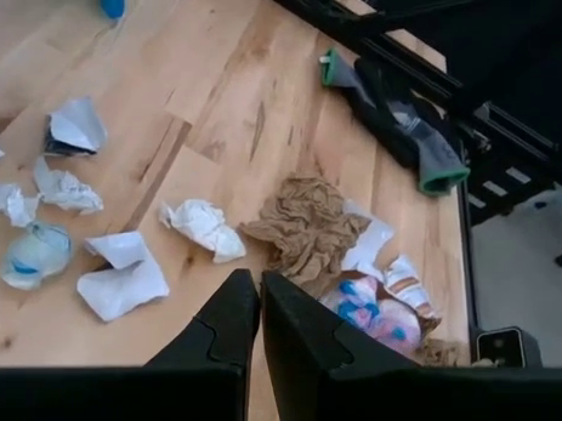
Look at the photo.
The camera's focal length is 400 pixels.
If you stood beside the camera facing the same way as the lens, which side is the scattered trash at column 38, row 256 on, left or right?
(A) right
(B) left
B

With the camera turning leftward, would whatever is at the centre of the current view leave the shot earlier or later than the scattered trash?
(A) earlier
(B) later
A

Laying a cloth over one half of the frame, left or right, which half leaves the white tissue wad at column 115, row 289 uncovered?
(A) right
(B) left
A

